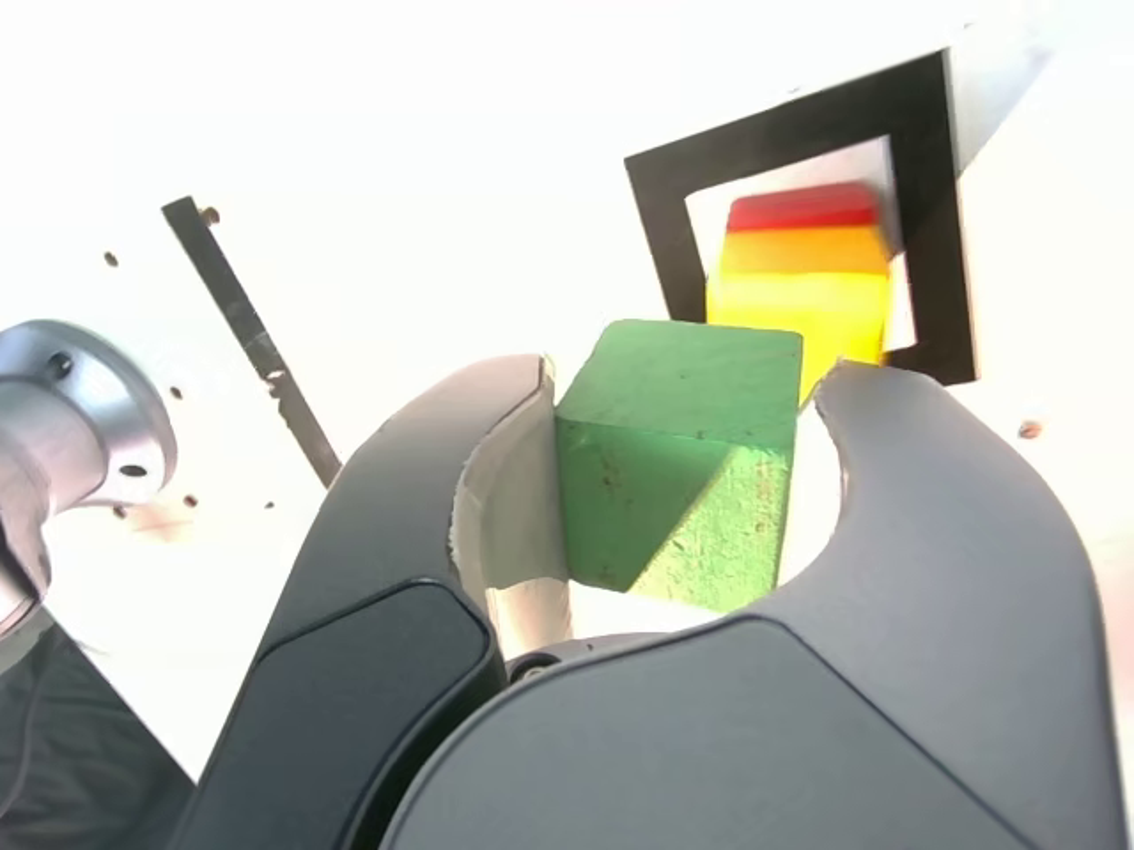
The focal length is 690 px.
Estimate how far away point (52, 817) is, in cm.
59.9
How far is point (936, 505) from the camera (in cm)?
7.2
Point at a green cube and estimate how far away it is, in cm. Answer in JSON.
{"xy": [683, 450], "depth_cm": 10.4}
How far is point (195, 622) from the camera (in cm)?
43.5
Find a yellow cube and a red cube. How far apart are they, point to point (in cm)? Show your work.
Yellow cube: at (807, 296), depth ≈ 16.6 cm
Red cube: at (807, 209), depth ≈ 19.3 cm
Difference in the image plane ≈ 3.1 cm
Depth difference = 19.3 - 16.6 = 2.7 cm
Total distance = √(difference in the image plane² + depth difference²) = √(3.1² + 2.7²) = 4.1 cm
